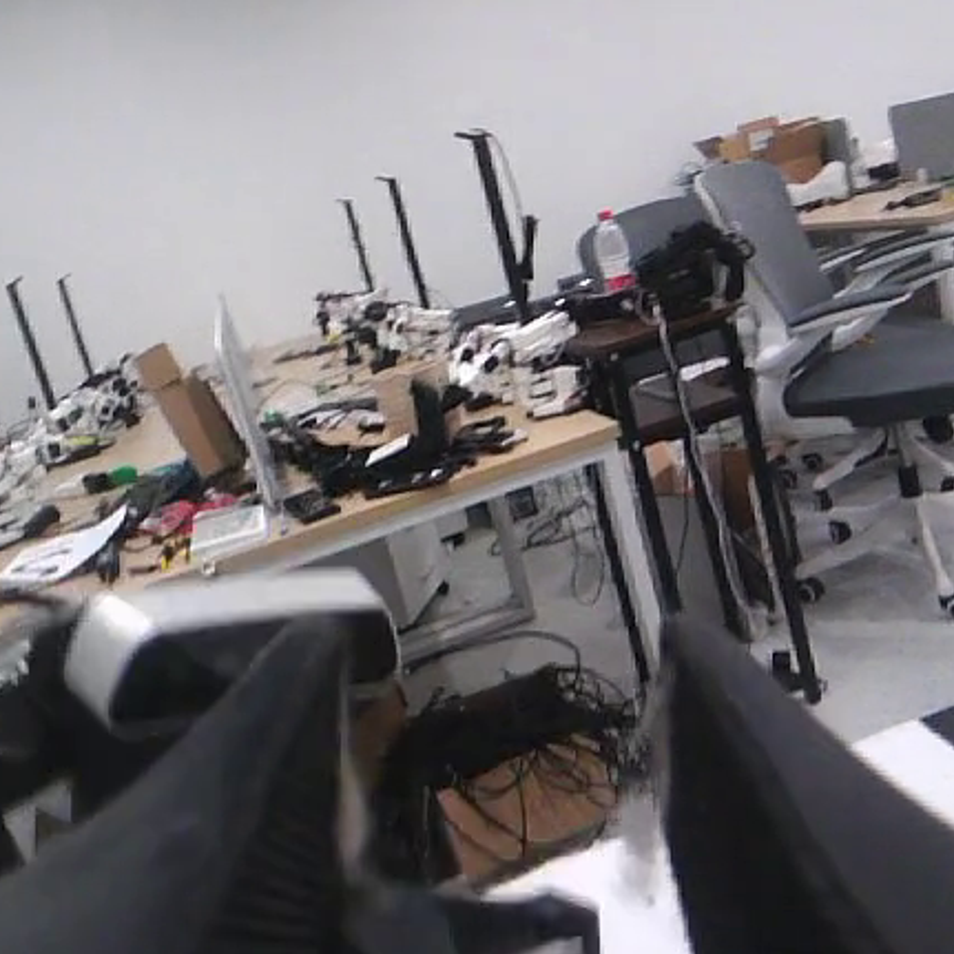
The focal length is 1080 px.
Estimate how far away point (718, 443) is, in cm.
263.5
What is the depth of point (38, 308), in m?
4.438
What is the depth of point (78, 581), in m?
1.835
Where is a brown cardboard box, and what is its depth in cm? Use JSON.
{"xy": [191, 406], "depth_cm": 217.1}
